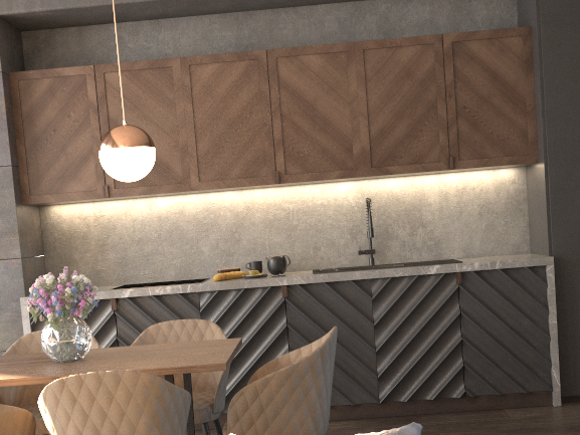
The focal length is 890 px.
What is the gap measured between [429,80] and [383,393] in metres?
2.03

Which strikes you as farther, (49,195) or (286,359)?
(49,195)

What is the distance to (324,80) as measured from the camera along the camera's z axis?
5869 millimetres

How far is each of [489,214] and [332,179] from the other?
1.16 metres

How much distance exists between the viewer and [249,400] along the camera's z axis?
11.4ft

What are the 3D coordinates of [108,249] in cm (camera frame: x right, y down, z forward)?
(-128, 23, 624)

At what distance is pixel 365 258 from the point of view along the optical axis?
6.19 m

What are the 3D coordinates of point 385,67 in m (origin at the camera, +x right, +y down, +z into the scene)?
(0.62, -0.96, 5.86)

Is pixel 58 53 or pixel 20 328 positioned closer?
pixel 20 328

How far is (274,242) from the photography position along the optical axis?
20.4ft

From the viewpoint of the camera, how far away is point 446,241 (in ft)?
20.3

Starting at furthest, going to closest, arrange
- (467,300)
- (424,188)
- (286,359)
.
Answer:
1. (424,188)
2. (467,300)
3. (286,359)

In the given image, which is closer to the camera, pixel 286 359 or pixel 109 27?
pixel 286 359

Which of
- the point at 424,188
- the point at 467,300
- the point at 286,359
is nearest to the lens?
the point at 286,359

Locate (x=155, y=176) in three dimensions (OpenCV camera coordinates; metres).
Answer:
(-0.89, -0.27, 5.89)

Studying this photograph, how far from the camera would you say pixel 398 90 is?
5856 millimetres

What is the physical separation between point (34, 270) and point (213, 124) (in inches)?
62.0

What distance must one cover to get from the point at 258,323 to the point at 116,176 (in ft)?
7.04

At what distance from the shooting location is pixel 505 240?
20.2ft

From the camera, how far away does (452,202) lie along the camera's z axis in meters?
6.18

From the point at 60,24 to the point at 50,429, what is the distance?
379 centimetres

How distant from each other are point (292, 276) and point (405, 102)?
1351mm

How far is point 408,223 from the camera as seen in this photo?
20.3 feet
